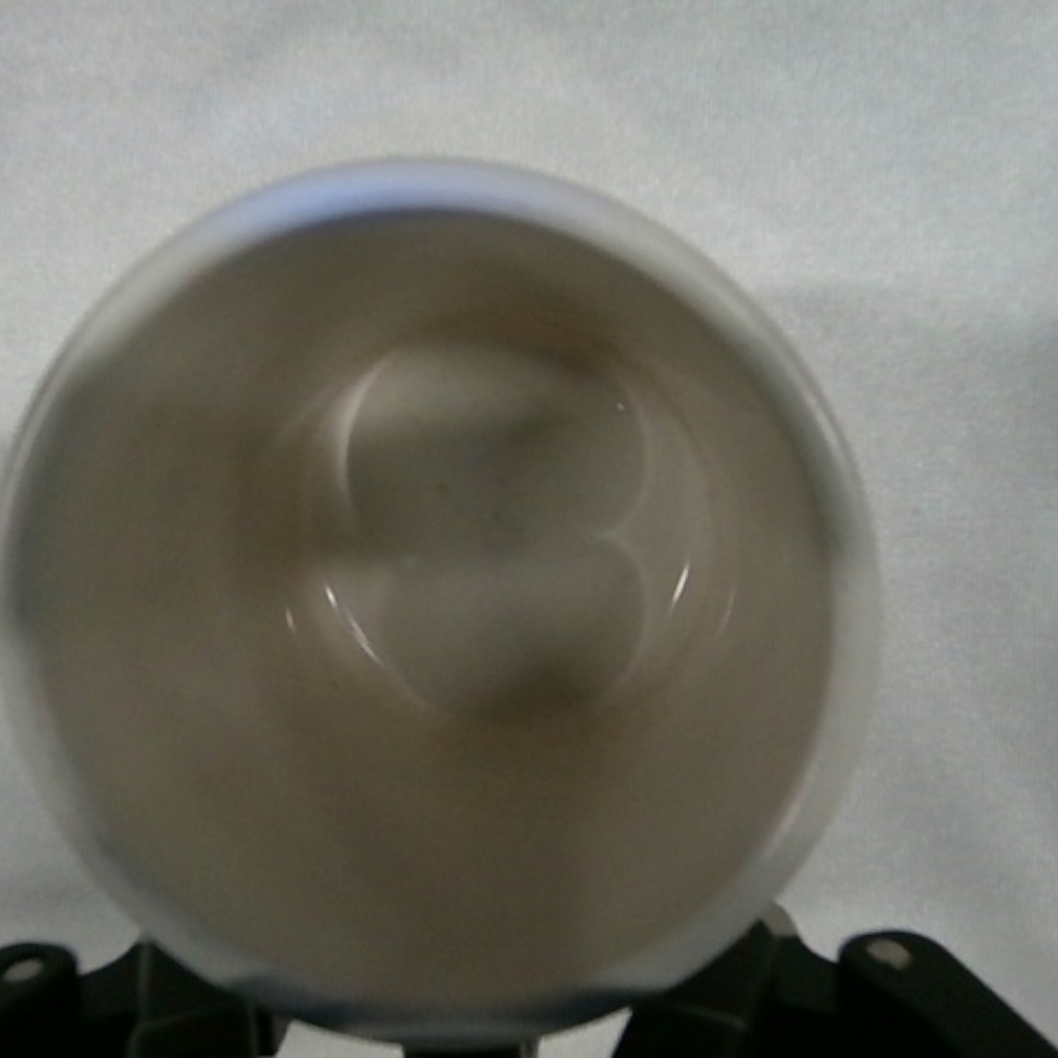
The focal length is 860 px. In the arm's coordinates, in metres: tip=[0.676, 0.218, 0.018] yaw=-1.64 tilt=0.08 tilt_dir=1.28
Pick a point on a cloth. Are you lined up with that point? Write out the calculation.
Cloth: at (977, 199)
Going straight down, the gripper lands at: (490, 815)
Error right in the picture ≈ 0.095 m
Error up in the picture ≈ 0.121 m
Picture right, in the arm's axes = (cos(yaw), sin(yaw)) = (cos(-1.64), sin(-1.64)) = (-0.069, -0.998)
Picture up, in the arm's axes = (-sin(yaw), cos(yaw)) = (0.998, -0.069)
Move = error right × picture right + error up × picture up = 0.095 × (-0.069, -0.998) + 0.121 × (0.998, -0.069) = (0.114, -0.103) m
New position = tip + move = (0.676, 0.218) + (0.114, -0.103) = (0.790, 0.115) m
Distance to move = √(0.114² + (-0.103)²) = 0.154 m
Lined up (within 0.02 m)? 0.154 ≥ 0.02, so no
